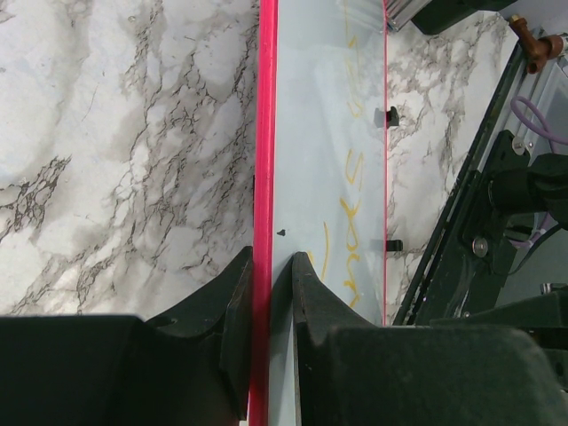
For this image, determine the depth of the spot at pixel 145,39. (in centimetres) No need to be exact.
Approximately 32 centimetres.
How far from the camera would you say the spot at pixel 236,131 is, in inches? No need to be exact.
I'd say 14 inches.
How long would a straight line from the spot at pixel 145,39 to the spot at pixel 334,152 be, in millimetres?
Best guess: 230 millimetres.
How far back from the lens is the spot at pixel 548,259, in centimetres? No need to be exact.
About 54 centimetres from the camera.
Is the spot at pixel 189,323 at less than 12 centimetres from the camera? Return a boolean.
true
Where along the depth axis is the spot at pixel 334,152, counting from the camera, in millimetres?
Roughly 210 millimetres.
